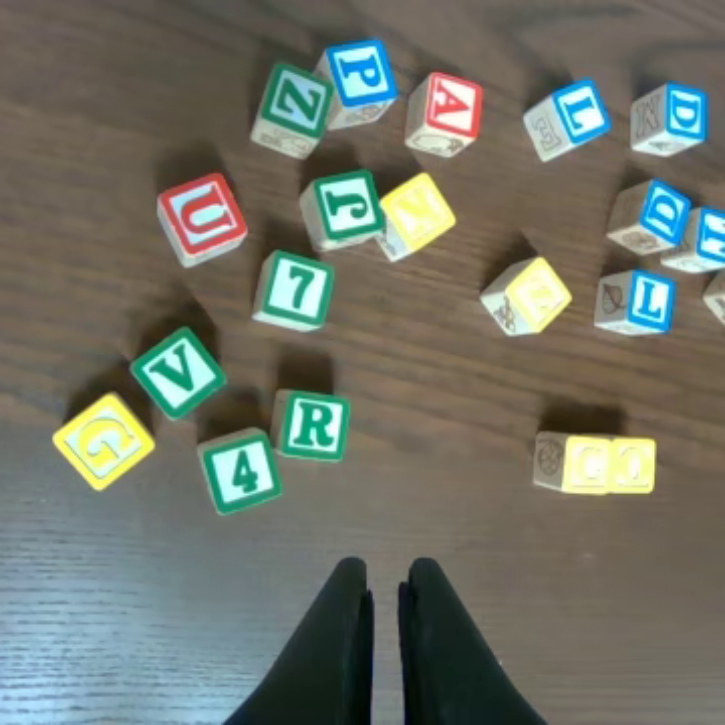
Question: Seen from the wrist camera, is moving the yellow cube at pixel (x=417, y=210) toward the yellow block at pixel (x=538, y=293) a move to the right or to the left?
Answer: Right.

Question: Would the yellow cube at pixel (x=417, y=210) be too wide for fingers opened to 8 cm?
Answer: No.

